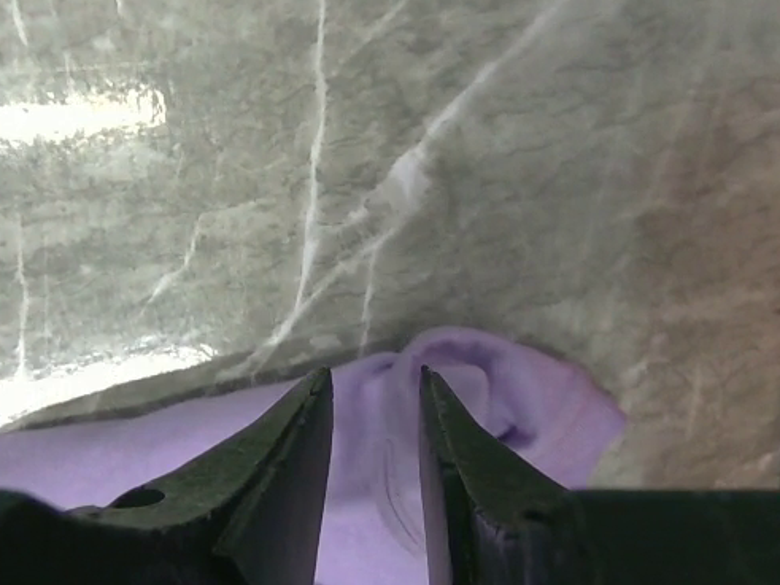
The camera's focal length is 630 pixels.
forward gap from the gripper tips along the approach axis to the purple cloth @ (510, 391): 20 millimetres
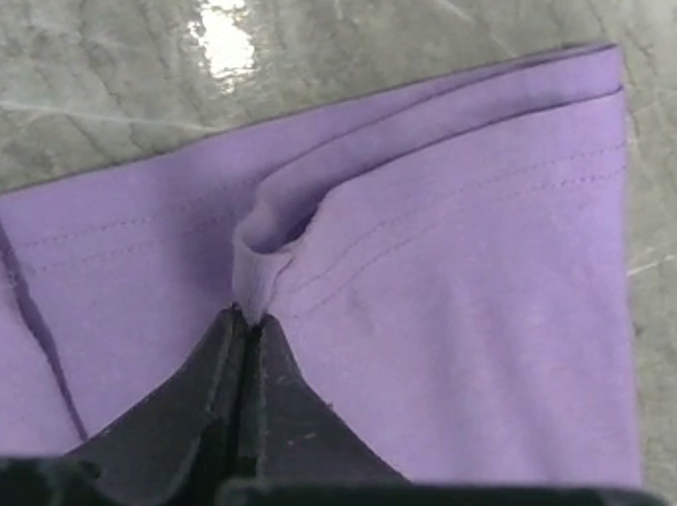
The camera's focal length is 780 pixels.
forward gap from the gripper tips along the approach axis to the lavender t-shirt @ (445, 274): 40 millimetres
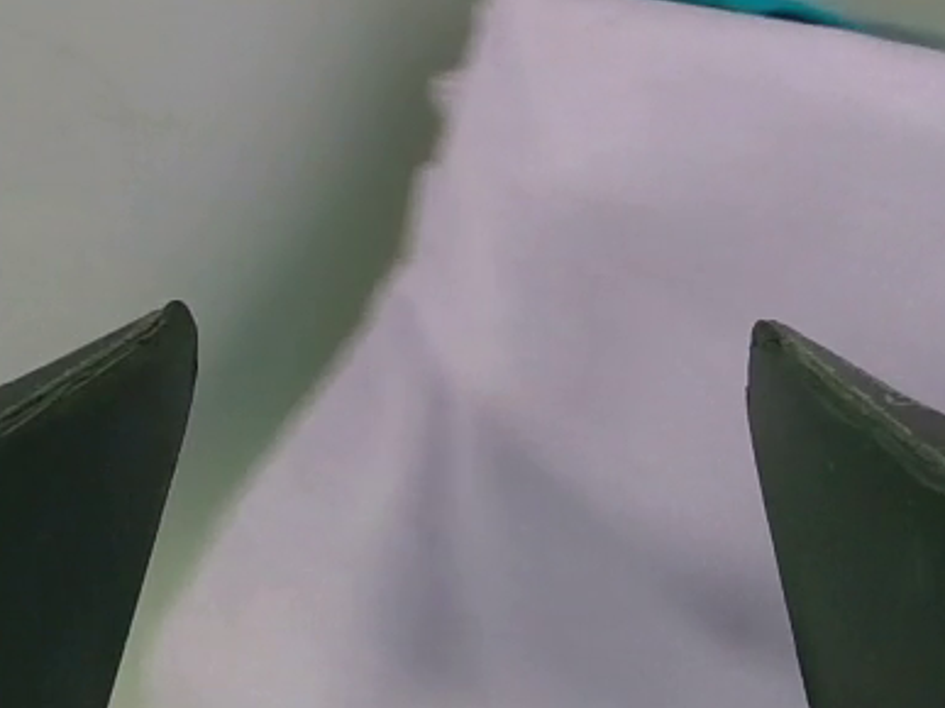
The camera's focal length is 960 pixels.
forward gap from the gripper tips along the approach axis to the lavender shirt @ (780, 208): 66 millimetres
